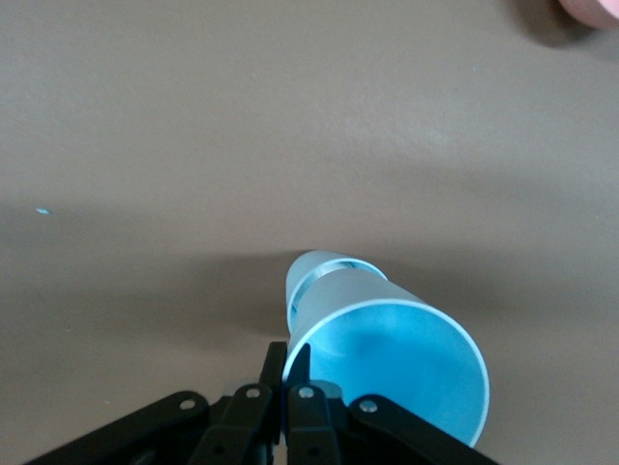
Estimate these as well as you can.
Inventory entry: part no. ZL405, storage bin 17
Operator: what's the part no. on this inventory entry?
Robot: ZL405
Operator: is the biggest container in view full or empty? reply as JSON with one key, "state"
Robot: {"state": "empty"}
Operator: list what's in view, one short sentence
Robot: Two light blue cups, part of a pink object at the top right, a small blue speck and a black gripper on a plain greyish-brown surface.
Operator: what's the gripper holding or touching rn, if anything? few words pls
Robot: a light blue cup
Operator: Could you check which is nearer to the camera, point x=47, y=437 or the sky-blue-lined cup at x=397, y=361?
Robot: The sky-blue-lined cup at x=397, y=361 is closer to the camera.
